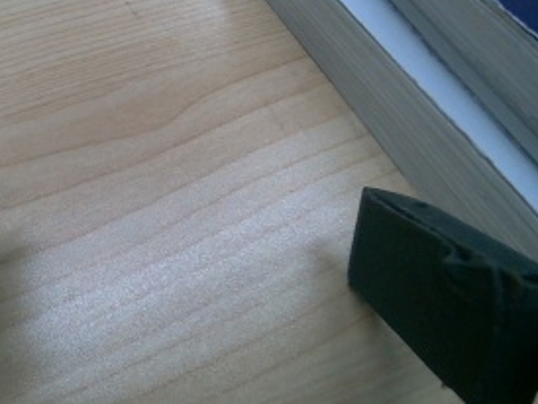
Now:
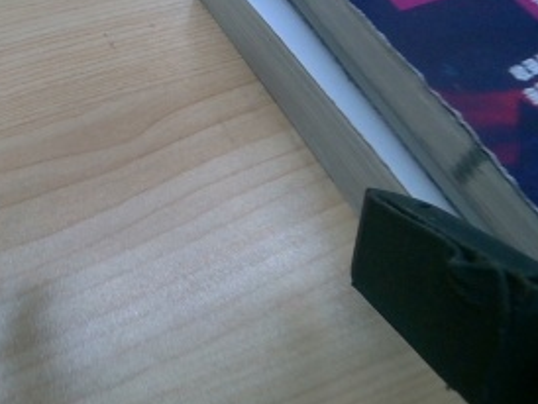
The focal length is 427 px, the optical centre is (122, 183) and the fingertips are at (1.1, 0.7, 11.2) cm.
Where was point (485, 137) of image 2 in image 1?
out of view
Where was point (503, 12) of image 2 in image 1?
out of view
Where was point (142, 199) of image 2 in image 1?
[179, 196]
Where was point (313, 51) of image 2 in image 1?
[383, 19]
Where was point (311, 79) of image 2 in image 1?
[382, 51]
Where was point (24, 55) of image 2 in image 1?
[34, 27]
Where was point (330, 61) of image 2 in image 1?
[406, 30]
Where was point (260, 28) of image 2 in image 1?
out of view
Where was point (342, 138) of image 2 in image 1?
[423, 124]
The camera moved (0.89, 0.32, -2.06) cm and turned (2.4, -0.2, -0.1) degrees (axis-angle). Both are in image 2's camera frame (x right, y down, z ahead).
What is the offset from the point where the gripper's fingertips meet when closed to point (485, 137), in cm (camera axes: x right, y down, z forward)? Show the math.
Same point in image 1: out of view, so can't triangulate
Depth ≈ 9.5 cm
Right of the camera = (x - centre x) · depth / focal length = (485 - 122) · 9.5 / 427 = 8.1 cm
Down from the camera = (y - centre y) · depth / focal length = (137 - 183) · 9.5 / 427 = -1.0 cm
From the fingertips = (right, down, depth) - fingertips = (8.1, -1.0, 9.5) - (1.1, 0.7, 11.2) = (7.0, -1.7, -1.7) cm
Would closing now pinch that exact spot? no
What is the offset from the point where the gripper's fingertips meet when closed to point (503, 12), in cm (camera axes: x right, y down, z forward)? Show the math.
Same point in image 1: out of view, so can't triangulate
Depth ≈ 11.8 cm
Right of the camera ≈ 10.7 cm
Down from the camera ≈ -4.8 cm
From the fingertips = (right, down, depth) - fingertips = (10.7, -4.8, 11.8) - (1.1, 0.7, 11.2) = (9.6, -5.5, 0.6) cm
Would closing now pinch that exact spot? no
